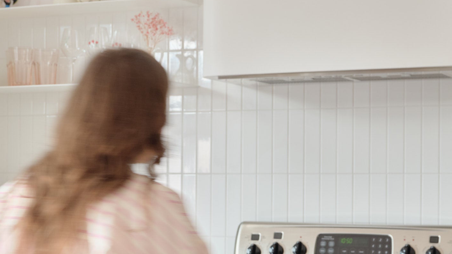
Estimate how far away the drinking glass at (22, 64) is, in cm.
320.1
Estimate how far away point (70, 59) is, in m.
3.205
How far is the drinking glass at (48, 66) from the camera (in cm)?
317.2
